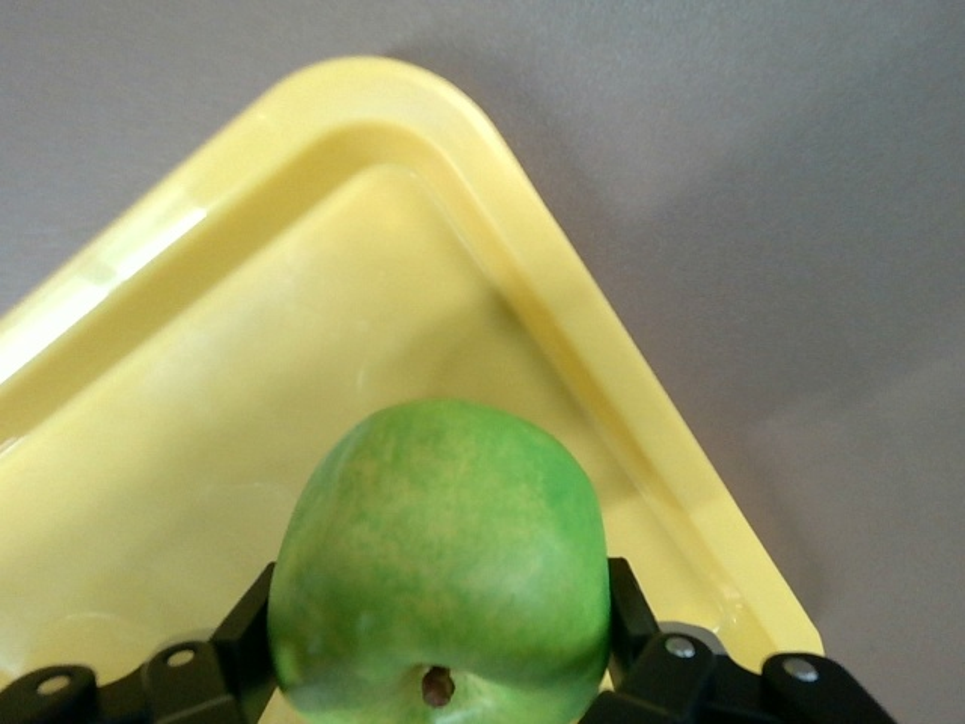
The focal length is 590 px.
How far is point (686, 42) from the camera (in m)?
0.155
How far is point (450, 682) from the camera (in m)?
0.117
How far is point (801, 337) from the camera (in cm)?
18.7
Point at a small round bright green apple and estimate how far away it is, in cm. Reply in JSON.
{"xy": [441, 566], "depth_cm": 10.6}
